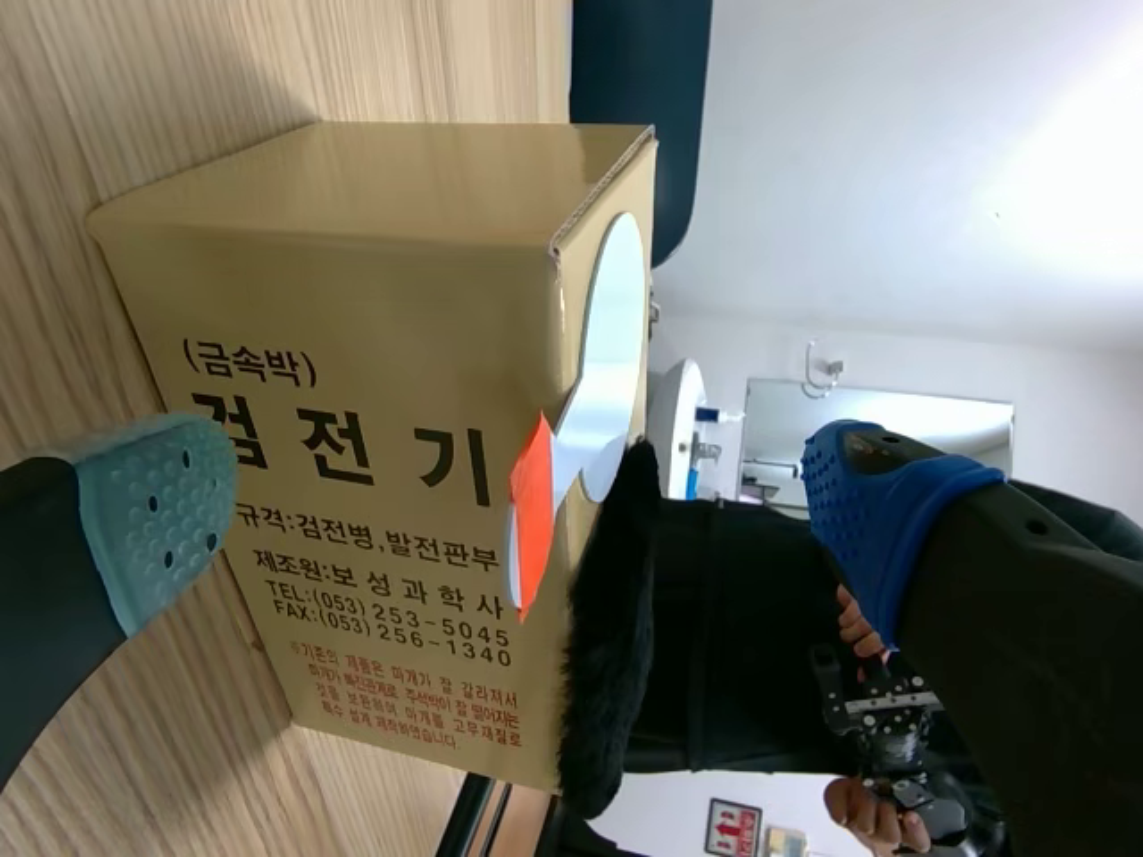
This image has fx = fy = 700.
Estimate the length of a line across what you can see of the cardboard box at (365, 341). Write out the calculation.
True span ≈ 18.8 cm
Edge pixels: (347, 734), (375, 126)
Span in the image = √((375 - 347)² + (734 - 126)²) = 609 px
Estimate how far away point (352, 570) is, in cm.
18.0
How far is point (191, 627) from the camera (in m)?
0.188
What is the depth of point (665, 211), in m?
0.707
